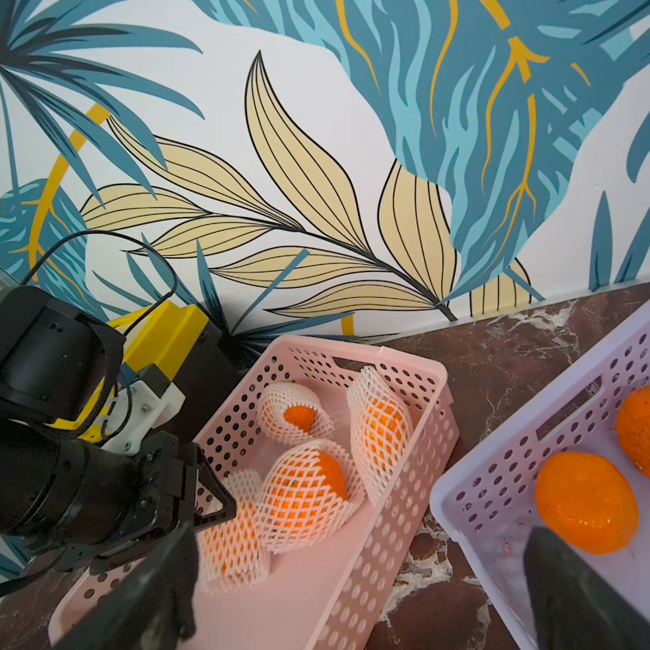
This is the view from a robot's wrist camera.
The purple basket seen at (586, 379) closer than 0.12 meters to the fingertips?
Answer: no
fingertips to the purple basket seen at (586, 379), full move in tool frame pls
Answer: right 0.167 meters, down 0.066 meters and forward 0.173 meters
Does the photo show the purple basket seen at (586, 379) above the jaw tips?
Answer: yes
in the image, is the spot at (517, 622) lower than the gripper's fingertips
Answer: yes
